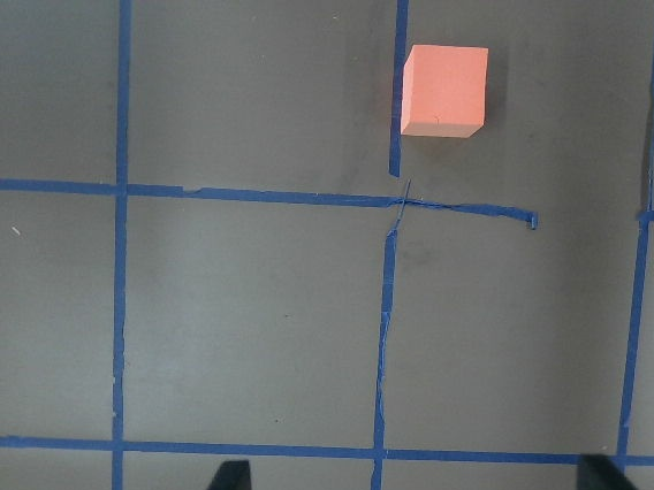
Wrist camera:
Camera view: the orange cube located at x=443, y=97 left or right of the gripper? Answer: right
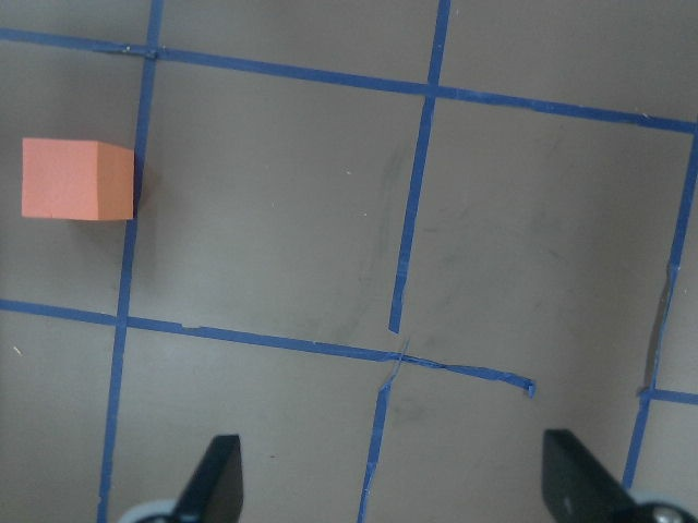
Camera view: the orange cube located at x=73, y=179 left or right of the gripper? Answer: left
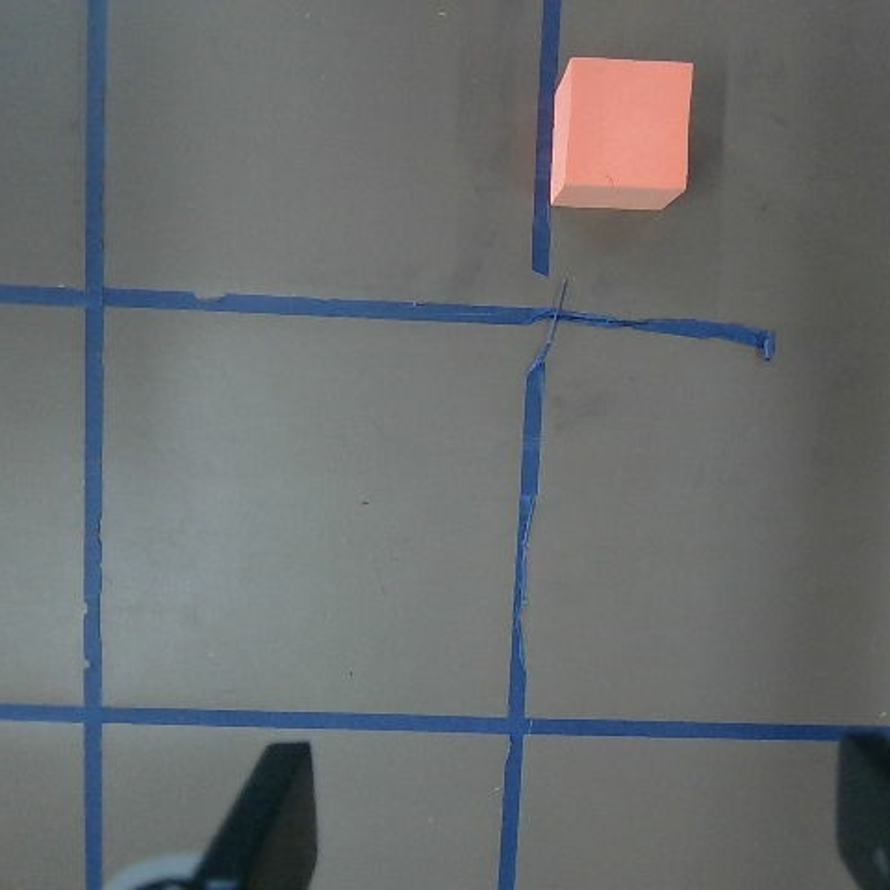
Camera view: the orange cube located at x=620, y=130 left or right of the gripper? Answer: right
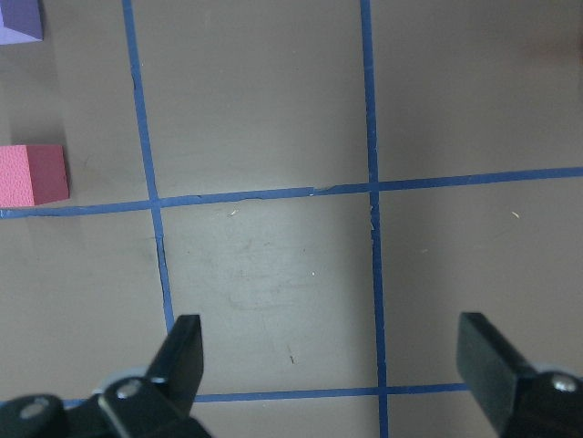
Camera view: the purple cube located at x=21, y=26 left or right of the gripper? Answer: left
